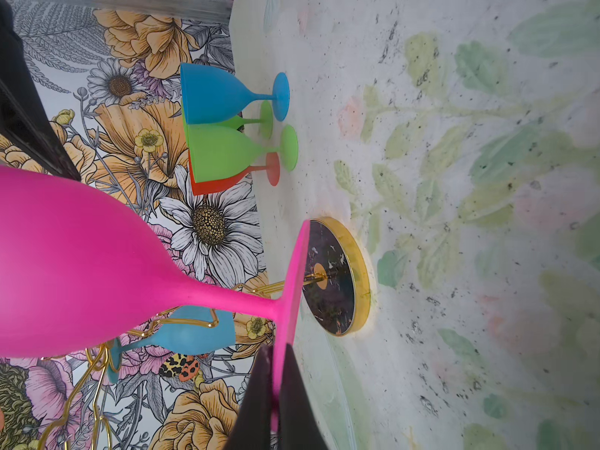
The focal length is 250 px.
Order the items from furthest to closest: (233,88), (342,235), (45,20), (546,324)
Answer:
(45,20), (233,88), (342,235), (546,324)

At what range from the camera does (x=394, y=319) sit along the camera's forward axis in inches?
11.14

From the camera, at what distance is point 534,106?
0.159m

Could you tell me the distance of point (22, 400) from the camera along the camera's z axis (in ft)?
1.564

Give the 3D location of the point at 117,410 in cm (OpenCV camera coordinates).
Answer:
(-41.4, 39.2, 54.7)

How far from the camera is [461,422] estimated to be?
233mm

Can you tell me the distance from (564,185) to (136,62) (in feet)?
2.706

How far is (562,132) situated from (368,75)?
0.166 m

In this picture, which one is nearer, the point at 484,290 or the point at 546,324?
the point at 546,324

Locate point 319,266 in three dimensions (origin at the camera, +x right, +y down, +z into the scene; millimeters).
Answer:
(26, 54, 370)

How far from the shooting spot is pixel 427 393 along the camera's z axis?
10.21 inches

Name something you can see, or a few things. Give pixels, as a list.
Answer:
- standing glasses [228,156]

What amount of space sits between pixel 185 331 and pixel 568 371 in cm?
37.4

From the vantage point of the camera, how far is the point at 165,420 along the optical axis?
0.587m

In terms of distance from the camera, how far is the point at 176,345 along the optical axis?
352mm

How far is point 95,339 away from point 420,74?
0.876ft

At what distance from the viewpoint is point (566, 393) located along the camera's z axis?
6.66 inches

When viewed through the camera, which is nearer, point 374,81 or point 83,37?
point 374,81
